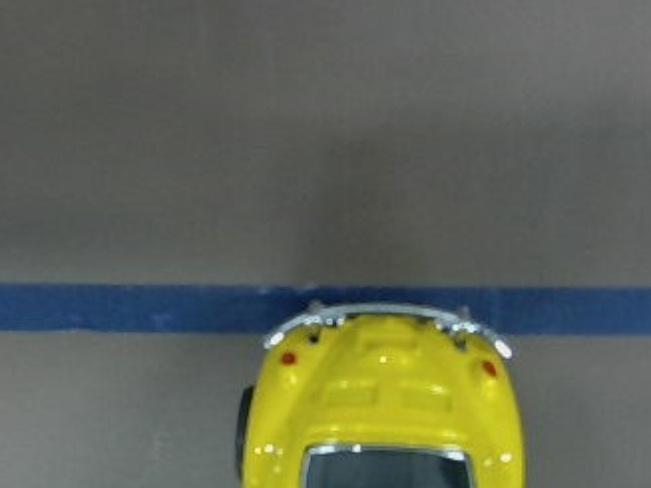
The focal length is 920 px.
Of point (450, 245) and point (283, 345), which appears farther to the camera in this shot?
point (450, 245)

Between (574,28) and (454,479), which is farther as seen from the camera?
(574,28)

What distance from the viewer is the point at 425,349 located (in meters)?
0.149

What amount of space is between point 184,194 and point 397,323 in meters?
0.048

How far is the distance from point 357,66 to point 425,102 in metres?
0.014

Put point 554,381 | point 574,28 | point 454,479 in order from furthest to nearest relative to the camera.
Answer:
point 554,381 → point 574,28 → point 454,479

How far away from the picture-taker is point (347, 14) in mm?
163

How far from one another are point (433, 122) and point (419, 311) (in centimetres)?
3.5

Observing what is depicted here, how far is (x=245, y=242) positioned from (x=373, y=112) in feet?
0.112

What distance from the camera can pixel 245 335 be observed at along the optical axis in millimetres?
181

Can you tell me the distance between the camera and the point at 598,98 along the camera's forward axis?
0.547 ft

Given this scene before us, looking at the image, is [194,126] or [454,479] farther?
[194,126]

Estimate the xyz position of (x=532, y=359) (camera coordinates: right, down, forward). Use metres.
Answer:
(0.041, 0.023, 0.182)

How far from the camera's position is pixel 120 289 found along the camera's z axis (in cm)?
17.8

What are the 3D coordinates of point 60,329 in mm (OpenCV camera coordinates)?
(-52, 17, 181)

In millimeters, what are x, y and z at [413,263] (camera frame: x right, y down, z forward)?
(17, 4, 176)

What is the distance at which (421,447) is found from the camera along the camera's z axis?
139 mm

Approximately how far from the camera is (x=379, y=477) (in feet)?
0.454

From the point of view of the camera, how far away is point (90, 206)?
173 millimetres

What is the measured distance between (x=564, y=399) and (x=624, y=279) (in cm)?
2.7

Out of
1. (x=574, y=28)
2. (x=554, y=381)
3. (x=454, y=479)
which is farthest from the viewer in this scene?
(x=554, y=381)

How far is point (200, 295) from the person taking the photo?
0.586ft
